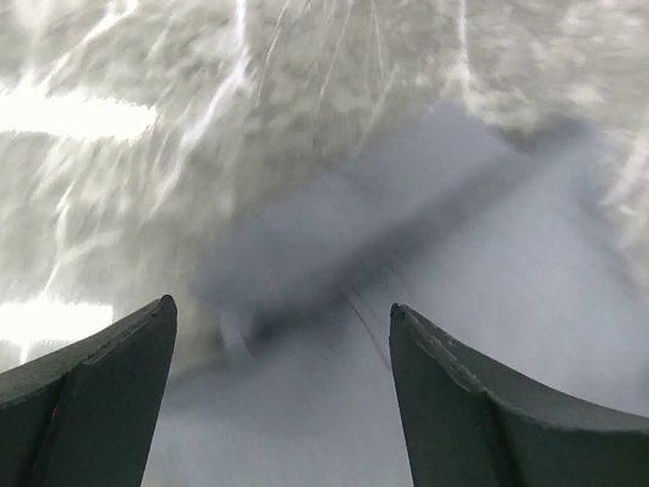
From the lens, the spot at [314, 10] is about 217 mm away.
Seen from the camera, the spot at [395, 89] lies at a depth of 236 mm.
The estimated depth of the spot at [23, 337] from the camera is 206 mm.
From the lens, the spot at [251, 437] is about 236 mm away.
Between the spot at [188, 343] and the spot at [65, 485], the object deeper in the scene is the spot at [188, 343].
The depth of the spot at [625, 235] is 296 mm.
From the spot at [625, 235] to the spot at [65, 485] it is 317 mm.
